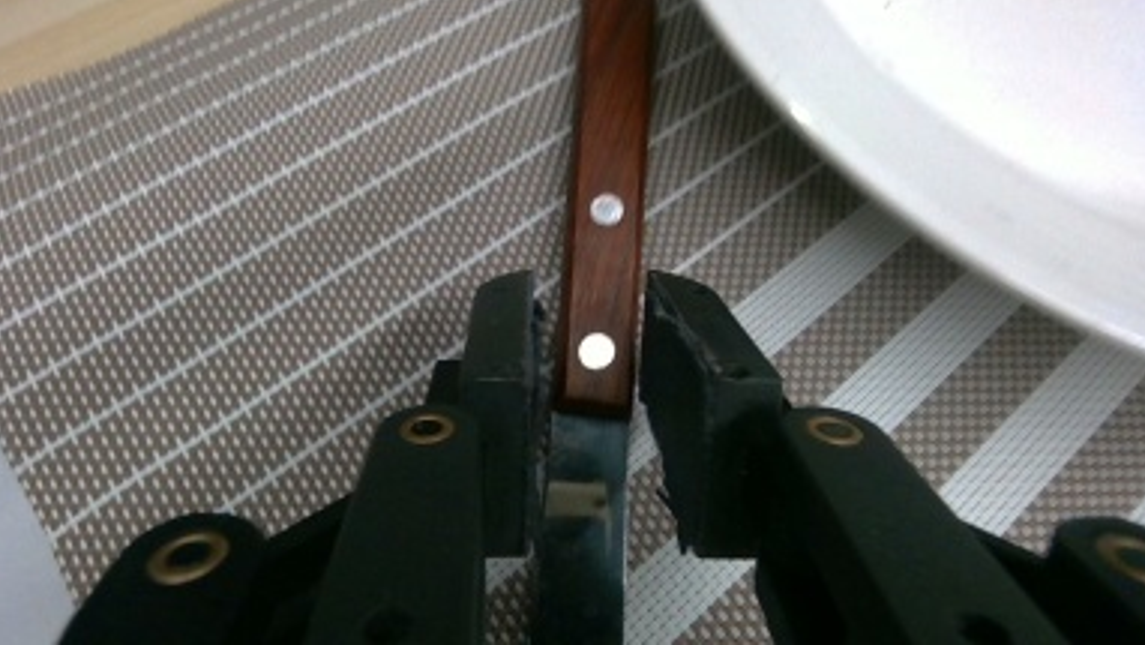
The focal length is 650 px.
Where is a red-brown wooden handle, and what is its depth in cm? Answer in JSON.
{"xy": [618, 1], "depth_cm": 13.0}
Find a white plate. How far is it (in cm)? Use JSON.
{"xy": [954, 46], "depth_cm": 14.1}
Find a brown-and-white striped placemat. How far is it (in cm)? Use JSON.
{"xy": [232, 211], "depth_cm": 12.7}
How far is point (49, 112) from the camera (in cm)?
15.0
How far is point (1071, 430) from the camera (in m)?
0.114
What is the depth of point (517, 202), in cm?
13.0
